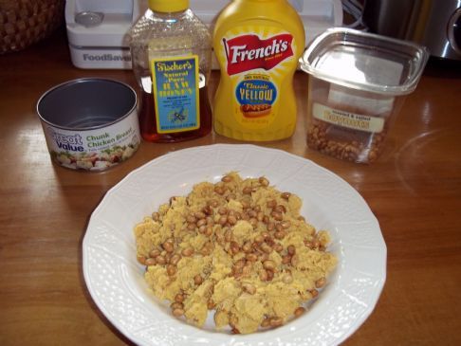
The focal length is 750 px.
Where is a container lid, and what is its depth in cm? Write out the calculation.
Pixel: (365, 61)
Edge pixels: (304, 53), (423, 69)
Apparent span = sqrt((423 - 304)^2 + (69 - 53)^2) = 120 px
True span ≈ 12.4 cm
Depth = focal length * true span / apparent span = 750 * 12.4 / 120 = 77.5 cm
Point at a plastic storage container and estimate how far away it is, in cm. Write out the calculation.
Pixel: (358, 90)
Edge pixels: (330, 154), (380, 36)
Apparent span = sqrt((380 - 330)^2 + (154 - 36)^2) = 128 px
True span ≈ 12.9 cm
Depth = focal length * true span / apparent span = 750 * 12.9 / 128 = 75.6 cm
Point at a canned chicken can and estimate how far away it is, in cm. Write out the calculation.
Pixel: (90, 123)
Edge pixels: (39, 116), (138, 130)
Apparent span = sqrt((138 - 39)^2 + (130 - 116)^2) = 100 px
True span ≈ 10.0 cm
Depth = focal length * true span / apparent span = 750 * 10.0 / 100 = 75.0 cm
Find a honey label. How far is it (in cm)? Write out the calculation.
Pixel: (175, 93)
Edge pixels: (175, 58), (177, 131)
Apparent span = sqrt((177 - 175)^2 + (131 - 58)^2) = 73 px
True span ≈ 7.3 cm
Depth = focal length * true span / apparent span = 750 * 7.3 / 73 = 75.0 cm
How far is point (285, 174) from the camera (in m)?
0.72
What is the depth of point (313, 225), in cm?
68.7
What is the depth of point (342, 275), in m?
0.63
